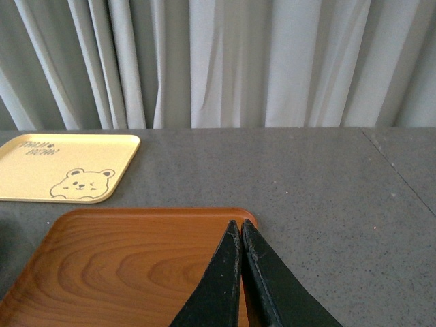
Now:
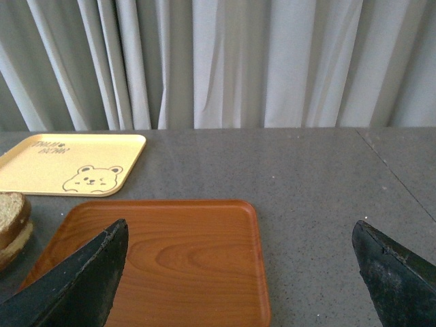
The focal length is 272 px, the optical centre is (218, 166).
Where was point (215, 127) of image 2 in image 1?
[214, 126]
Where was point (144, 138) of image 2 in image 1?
[138, 139]
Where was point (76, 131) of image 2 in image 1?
[67, 130]
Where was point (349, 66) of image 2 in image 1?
[355, 63]
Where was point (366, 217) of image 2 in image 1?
[374, 227]
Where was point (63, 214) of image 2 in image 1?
[49, 223]
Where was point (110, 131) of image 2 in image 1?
[103, 130]
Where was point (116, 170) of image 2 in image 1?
[108, 174]
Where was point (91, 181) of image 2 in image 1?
[81, 186]
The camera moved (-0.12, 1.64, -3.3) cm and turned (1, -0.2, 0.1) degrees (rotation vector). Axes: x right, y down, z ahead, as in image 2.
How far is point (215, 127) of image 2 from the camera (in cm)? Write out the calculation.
In image 1: (214, 126)
Lens distortion: small
Without the rotation = (214, 126) rotated by (-1, 0.2, -0.1) degrees = (215, 131)
Parallax in y = 131 - 127 = 4 px, too small to triangulate
Estimated depth ~ 69.9 cm
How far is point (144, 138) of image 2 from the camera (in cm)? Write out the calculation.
In image 1: (138, 139)
Lens distortion: small
Without the rotation = (138, 139) rotated by (-1, 0.2, -0.1) degrees = (139, 144)
Parallax in y = 144 - 138 = 6 px, too small to triangulate
Estimated depth ~ 64.2 cm
